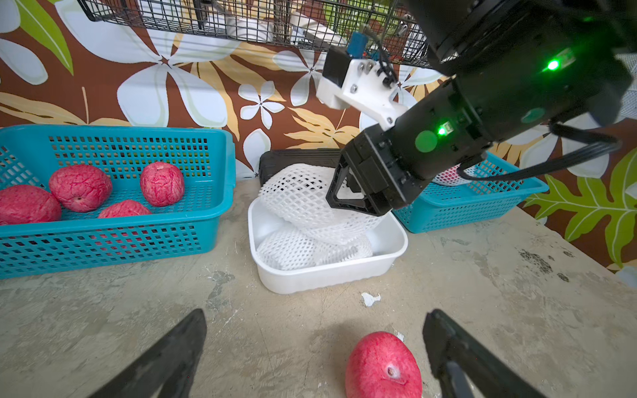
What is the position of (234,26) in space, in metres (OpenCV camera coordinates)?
(-0.105, -0.203, 0.283)

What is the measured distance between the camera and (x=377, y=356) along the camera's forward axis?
0.714 feet

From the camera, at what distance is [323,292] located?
0.336 m

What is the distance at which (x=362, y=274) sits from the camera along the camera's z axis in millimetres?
340

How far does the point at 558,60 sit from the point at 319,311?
12.47 inches

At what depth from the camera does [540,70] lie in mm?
115

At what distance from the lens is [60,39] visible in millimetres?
343

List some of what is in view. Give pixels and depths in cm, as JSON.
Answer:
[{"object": "white tray", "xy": [327, 276], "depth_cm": 30.9}]

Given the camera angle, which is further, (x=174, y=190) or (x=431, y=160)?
(x=174, y=190)

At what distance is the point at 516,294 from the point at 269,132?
1.844 ft

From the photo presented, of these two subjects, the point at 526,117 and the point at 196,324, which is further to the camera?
the point at 526,117

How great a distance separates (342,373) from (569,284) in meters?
0.474

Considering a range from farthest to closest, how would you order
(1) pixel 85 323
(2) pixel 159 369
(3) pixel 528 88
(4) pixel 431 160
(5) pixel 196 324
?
(1) pixel 85 323 → (4) pixel 431 160 → (3) pixel 528 88 → (5) pixel 196 324 → (2) pixel 159 369

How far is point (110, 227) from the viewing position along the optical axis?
245 mm

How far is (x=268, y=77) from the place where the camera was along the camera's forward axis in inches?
18.08

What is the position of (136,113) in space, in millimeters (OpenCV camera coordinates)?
(-345, -149, 426)

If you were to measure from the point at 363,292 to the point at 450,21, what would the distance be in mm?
319

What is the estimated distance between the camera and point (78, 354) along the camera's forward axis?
239 mm
